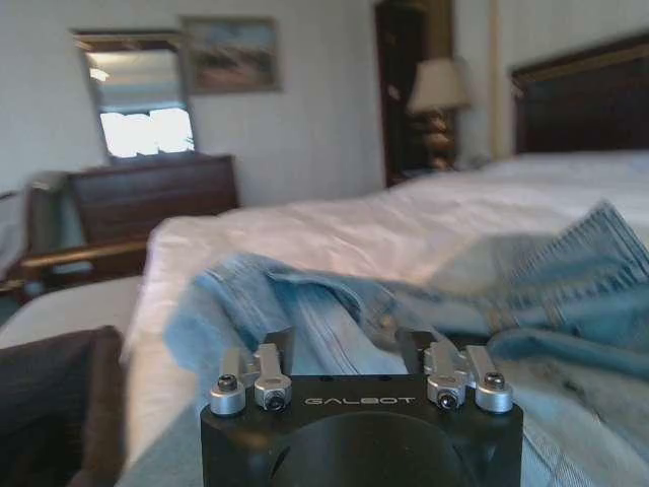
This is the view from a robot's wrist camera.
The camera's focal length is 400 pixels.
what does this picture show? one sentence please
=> a black robot gripper is in front of some light blue denim clothing on a bed, in a bedroom with a lamp, a mirror and a framed picture on the wall.
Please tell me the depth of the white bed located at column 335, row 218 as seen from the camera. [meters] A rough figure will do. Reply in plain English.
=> 1.3m.
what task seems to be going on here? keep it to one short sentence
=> the gripper seems to be handling denim clothing on a bed, maybe to pick it up or fold it.
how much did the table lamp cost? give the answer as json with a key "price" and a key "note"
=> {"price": null, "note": "can't tell the lamp's price from a photo"}
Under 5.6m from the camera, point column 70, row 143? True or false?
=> true
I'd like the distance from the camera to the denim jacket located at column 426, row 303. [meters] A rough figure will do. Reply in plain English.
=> Its depth is about 0.5m.
